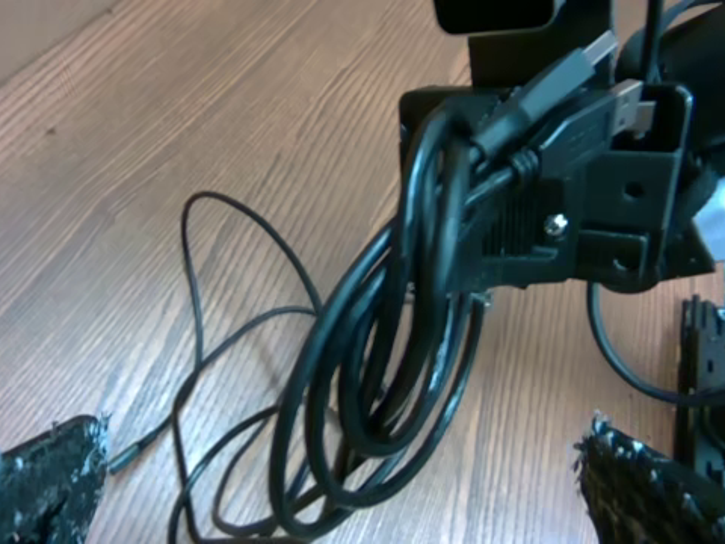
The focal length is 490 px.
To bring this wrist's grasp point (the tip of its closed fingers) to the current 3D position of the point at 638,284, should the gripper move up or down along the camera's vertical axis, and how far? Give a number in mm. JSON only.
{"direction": "up", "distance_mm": 29}

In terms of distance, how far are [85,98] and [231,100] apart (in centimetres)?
14.4

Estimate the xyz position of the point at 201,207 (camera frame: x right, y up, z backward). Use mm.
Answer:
(-152, 61, -460)

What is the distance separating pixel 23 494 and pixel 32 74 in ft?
1.767

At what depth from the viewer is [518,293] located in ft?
1.708

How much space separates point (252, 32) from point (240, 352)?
0.405 meters

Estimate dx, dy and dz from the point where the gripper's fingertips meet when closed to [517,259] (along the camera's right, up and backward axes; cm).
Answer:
(5.3, 3.8, -6.2)

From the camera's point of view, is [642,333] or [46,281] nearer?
[46,281]

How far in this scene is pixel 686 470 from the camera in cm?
7.5

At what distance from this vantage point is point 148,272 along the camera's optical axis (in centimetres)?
41.5

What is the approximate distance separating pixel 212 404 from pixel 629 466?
0.348m

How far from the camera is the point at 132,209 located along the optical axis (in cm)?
43.9

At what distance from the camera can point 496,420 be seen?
447mm

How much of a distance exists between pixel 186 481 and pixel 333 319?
0.309 metres

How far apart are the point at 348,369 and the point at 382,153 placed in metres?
0.479

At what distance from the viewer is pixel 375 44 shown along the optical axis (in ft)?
2.125

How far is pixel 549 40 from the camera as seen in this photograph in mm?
170

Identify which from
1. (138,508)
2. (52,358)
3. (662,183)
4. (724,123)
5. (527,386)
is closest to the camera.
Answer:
(662,183)

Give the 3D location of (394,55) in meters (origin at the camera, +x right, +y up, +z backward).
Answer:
(0.043, 0.287, -0.649)

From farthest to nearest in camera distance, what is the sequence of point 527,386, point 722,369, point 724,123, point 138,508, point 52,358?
point 722,369 → point 527,386 → point 52,358 → point 138,508 → point 724,123

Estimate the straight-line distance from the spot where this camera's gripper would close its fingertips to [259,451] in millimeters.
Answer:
309

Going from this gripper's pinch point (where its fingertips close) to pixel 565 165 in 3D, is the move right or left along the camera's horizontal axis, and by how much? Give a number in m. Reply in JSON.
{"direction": "right", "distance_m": 0.067}

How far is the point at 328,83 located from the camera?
58.7 cm

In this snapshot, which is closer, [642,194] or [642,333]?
[642,194]

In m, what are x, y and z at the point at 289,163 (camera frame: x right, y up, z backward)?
(-0.077, 0.113, -0.515)

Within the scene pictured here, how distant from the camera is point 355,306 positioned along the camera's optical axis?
106mm
